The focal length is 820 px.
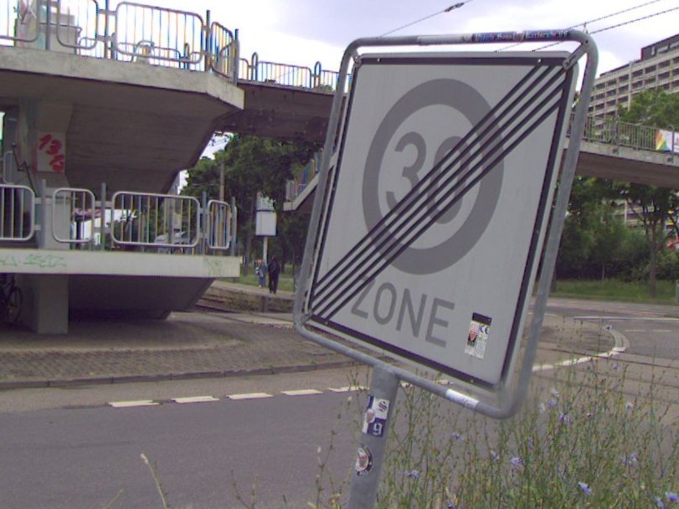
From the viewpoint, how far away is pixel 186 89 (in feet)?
43.9

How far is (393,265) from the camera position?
2.33 m

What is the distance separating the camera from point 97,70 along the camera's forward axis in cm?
1246

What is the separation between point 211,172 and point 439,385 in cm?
4831

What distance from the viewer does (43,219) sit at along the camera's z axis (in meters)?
12.2

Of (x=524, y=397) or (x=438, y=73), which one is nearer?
(x=438, y=73)

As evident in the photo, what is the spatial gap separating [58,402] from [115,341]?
452 cm

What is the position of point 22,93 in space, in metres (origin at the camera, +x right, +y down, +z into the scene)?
(-5.46, -2.66, 13.96)

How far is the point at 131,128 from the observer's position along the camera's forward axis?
15547mm

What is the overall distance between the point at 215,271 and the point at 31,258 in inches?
120

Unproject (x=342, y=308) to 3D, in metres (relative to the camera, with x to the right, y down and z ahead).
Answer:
(0.01, 0.15, 2.46)

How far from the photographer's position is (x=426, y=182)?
89.2 inches

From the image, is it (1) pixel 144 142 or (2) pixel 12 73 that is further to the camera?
(1) pixel 144 142

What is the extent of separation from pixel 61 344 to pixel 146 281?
3605 mm

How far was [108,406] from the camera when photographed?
8191 mm

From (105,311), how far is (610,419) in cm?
1249

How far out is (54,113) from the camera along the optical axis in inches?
572

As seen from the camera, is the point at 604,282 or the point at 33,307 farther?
the point at 604,282

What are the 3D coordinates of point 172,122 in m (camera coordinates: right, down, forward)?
(-3.23, -2.42, 15.67)

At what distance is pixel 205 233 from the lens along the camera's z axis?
51.5 feet

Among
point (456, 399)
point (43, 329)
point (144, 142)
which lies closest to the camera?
point (456, 399)

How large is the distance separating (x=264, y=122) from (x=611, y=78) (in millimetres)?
23106

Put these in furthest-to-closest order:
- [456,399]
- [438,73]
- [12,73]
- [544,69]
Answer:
[12,73]
[456,399]
[438,73]
[544,69]
